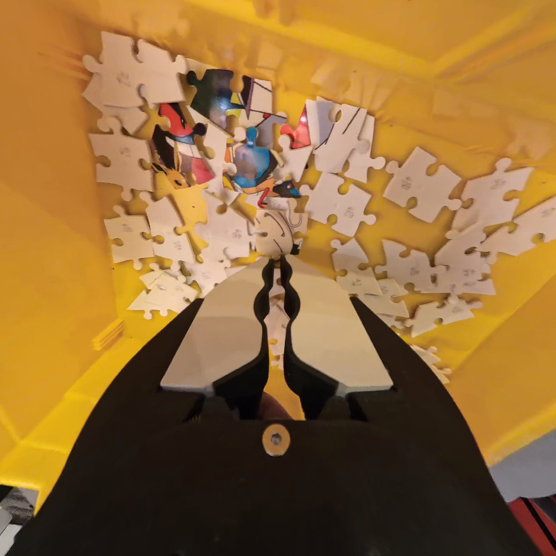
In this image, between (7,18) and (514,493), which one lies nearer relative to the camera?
(7,18)

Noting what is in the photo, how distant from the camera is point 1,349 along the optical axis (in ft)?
0.343

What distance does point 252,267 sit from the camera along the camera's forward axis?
0.376 feet

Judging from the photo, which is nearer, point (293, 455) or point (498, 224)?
point (293, 455)

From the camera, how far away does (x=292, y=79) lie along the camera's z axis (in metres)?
0.093

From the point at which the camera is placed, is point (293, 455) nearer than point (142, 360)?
Yes

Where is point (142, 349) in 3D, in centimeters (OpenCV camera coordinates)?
(-4.2, 2.2, 7.3)

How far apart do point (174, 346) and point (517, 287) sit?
0.620ft

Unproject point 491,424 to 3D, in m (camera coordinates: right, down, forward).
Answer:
(0.138, 0.095, 0.151)

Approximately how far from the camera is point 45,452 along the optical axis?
0.419 feet

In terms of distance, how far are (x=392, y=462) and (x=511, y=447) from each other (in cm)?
17.2

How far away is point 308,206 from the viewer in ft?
0.406

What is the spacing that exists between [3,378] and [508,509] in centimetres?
18.3

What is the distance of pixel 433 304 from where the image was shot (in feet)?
0.486

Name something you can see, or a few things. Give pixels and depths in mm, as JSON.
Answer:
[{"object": "yellow bin", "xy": [45, 210], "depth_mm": 105}]

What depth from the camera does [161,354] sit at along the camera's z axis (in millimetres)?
72

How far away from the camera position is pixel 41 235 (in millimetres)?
107

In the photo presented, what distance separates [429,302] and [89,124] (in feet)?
0.695
